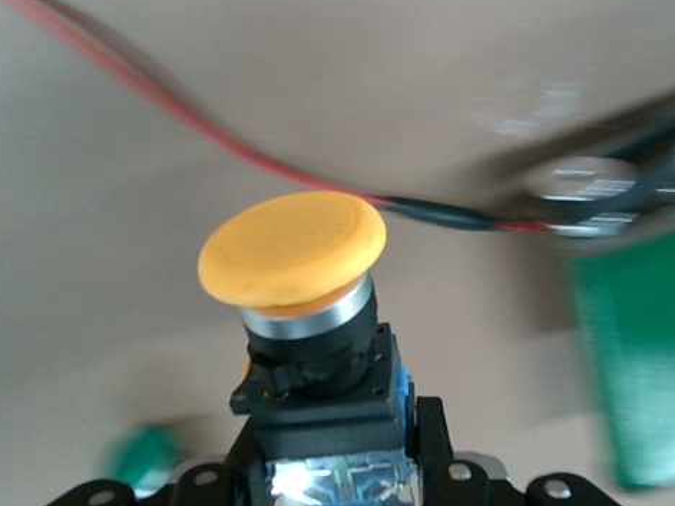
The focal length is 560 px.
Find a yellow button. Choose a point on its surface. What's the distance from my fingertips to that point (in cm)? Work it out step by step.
Where the fingertips would meet: pixel (349, 428), depth ≈ 16.4 cm
Yellow button: pixel (291, 251), depth ≈ 10.7 cm
Ahead = object depth − fingertip depth = 10.7 − 16.4 = -5.7 cm
Right of the fingertips ≈ -0.8 cm
Down from the fingertips ≈ -5.6 cm
Distance = √(ahead² + right² + down²) = √((-5.7)² + (-0.8)² + (-5.6)²) = 8.0 cm
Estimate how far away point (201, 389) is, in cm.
30.5
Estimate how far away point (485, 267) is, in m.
0.284
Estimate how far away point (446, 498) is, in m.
0.107
